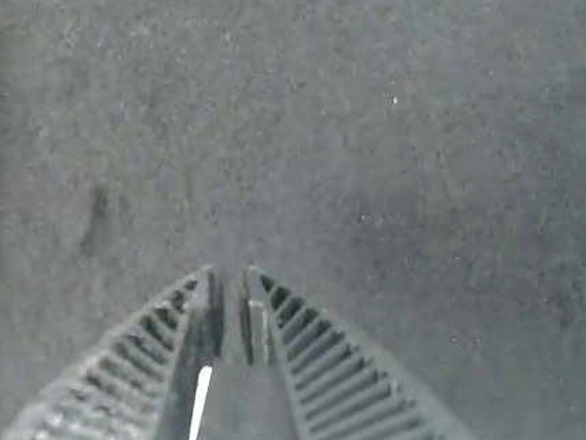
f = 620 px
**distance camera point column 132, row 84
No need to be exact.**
It's about 19 cm away.

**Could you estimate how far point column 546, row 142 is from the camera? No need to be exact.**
Roughly 18 cm.

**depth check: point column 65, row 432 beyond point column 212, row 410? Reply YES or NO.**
NO

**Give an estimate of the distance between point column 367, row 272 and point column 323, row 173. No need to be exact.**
Roughly 3 cm in a straight line.

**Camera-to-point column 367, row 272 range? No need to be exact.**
Close to 18 cm.

